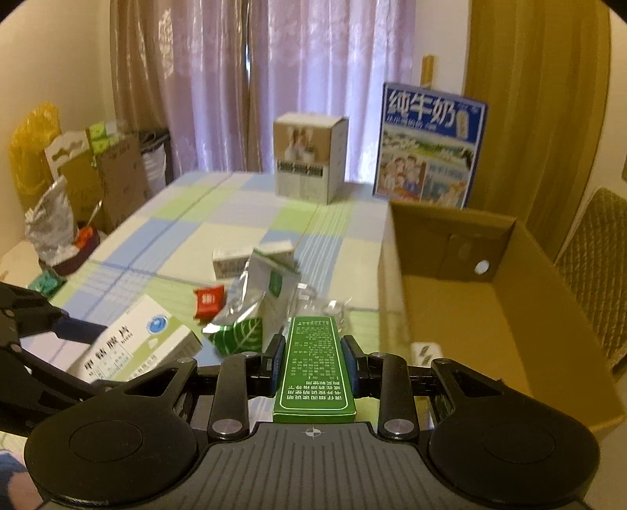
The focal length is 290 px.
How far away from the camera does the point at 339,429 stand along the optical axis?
0.057 m

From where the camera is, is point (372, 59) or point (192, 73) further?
point (192, 73)

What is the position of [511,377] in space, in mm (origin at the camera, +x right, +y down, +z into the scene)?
(255, 138, 293)

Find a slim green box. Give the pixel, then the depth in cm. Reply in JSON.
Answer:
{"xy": [316, 373], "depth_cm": 10.4}

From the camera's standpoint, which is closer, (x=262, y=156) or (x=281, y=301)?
(x=281, y=301)

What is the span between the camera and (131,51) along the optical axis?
1.152 meters

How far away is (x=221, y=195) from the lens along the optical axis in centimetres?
67.3

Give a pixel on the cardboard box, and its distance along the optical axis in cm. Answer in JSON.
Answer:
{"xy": [470, 314], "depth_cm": 38.4}

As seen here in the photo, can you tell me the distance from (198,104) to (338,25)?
2.808 feet

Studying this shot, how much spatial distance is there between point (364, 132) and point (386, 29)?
0.572 meters

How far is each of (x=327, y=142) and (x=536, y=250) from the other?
42.3cm

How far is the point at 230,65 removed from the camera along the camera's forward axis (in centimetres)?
119.9

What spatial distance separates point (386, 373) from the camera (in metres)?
0.083

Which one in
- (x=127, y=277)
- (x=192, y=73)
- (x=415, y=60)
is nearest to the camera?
(x=127, y=277)

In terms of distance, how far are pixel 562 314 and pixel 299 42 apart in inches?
60.43

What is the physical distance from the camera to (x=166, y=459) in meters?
0.042

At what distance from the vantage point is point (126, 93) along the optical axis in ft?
4.366

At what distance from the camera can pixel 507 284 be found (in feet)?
1.255

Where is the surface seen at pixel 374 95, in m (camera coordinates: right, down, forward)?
(0.310, -0.862, 1.244)
